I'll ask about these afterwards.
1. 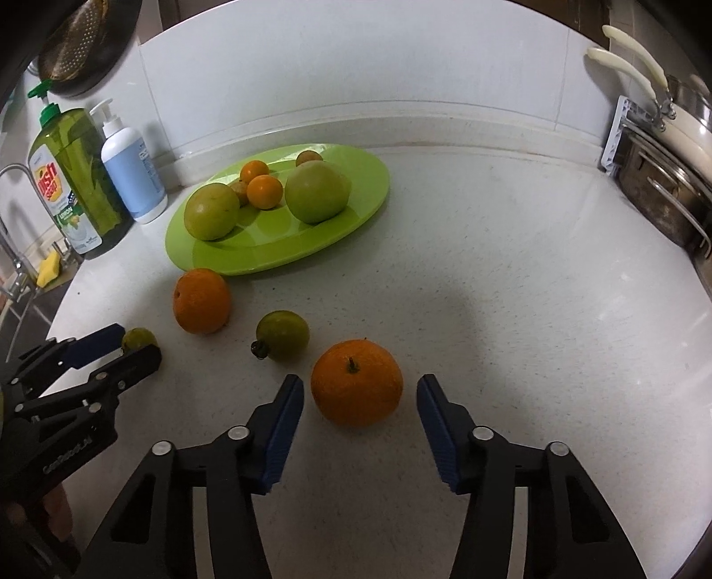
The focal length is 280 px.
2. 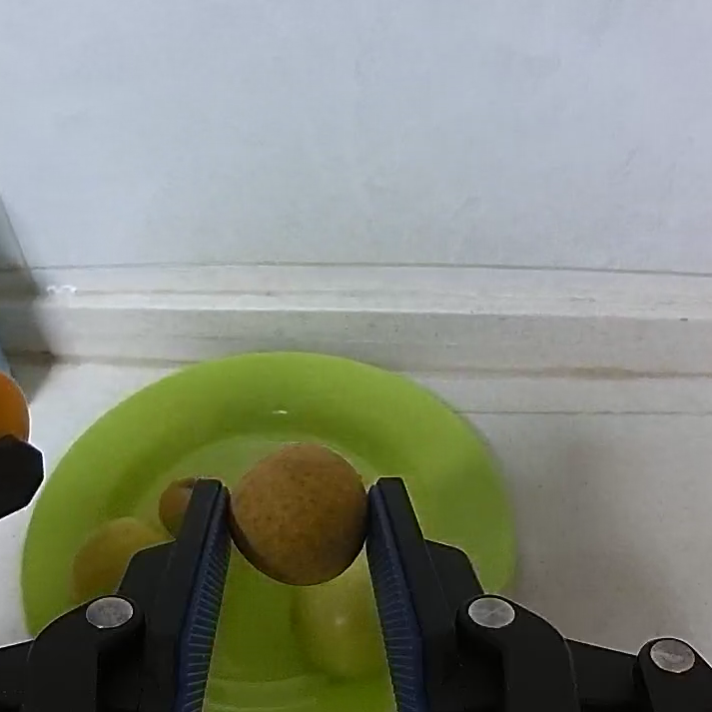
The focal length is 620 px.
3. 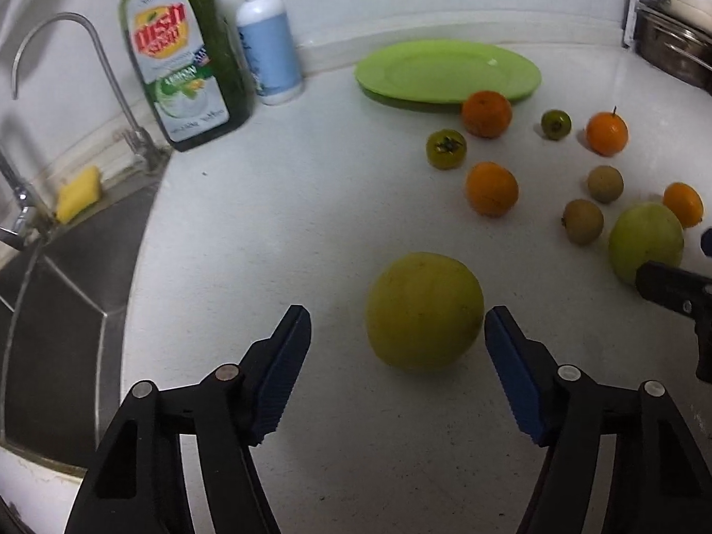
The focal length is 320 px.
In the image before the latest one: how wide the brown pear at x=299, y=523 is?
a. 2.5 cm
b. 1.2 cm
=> a. 2.5 cm
